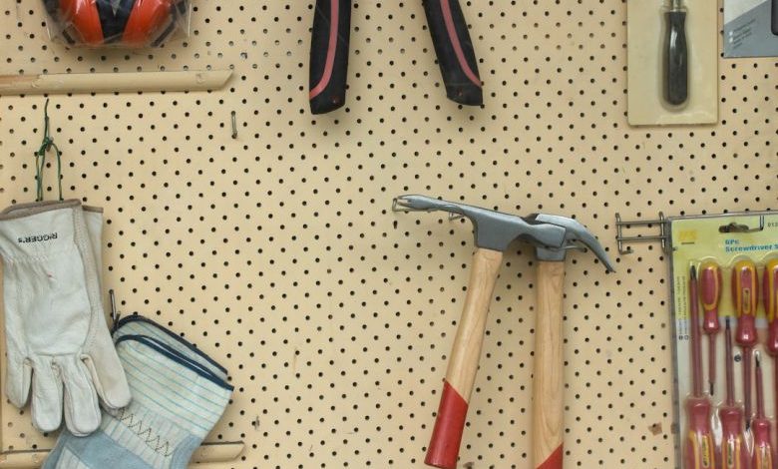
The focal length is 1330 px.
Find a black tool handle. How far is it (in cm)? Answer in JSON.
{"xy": [676, 58], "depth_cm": 152.4}
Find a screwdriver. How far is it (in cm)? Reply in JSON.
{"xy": [746, 321], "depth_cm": 152.6}
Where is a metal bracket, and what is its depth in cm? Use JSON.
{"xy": [641, 236], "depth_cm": 156.2}
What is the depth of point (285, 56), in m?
1.51
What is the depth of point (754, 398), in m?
1.54
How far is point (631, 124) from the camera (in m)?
1.55
